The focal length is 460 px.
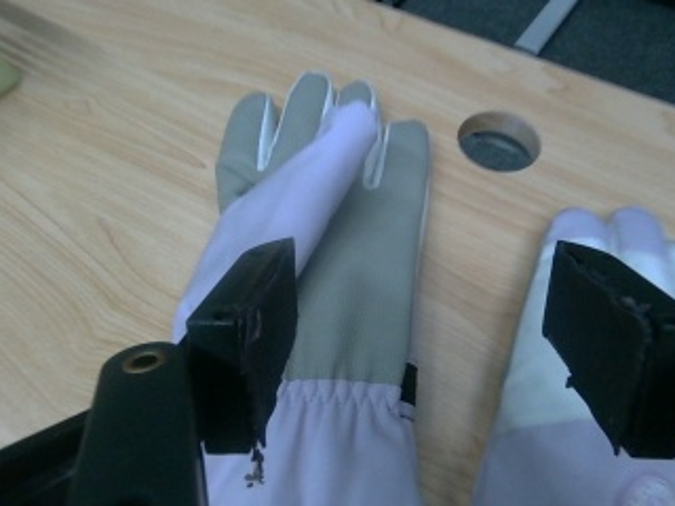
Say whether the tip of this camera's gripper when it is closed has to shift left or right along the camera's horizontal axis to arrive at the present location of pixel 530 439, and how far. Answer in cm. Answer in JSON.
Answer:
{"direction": "right", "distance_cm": 4.9}

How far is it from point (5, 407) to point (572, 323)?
0.763 feet

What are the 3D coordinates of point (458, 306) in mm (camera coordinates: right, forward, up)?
(59, 218, -26)

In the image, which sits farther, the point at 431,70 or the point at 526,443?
the point at 431,70

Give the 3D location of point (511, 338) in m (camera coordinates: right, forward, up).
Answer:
(0.082, 0.208, -0.040)

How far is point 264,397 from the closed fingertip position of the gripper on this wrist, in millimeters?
48

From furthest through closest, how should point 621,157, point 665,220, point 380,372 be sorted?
point 621,157, point 665,220, point 380,372

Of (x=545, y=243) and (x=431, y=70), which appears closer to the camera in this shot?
(x=545, y=243)

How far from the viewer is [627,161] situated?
0.256 m

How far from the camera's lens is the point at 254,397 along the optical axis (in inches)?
2.91

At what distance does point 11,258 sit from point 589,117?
1.110ft

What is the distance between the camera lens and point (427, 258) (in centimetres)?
23.3

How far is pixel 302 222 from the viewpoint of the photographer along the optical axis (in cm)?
18.9

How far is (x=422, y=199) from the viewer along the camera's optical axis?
0.229 m

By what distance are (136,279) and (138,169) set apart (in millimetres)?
73

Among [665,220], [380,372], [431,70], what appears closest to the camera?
[380,372]

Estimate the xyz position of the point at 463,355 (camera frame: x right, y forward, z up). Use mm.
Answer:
(58, 206, -47)

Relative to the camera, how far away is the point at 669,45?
1.201 metres

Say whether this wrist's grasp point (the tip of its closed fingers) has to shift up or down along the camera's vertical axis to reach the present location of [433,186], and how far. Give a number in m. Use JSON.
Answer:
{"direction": "up", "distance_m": 0.044}

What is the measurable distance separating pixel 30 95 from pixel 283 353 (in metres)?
0.313

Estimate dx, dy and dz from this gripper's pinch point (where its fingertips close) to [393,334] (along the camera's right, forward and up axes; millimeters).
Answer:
(4, 75, -27)

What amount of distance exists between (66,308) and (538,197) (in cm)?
25.0

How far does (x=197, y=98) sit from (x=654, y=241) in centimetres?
27.4

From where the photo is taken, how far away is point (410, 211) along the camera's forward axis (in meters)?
0.221

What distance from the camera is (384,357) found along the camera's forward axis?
0.180 m

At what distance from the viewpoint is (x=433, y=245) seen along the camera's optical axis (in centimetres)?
23.6

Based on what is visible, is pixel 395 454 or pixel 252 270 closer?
pixel 252 270
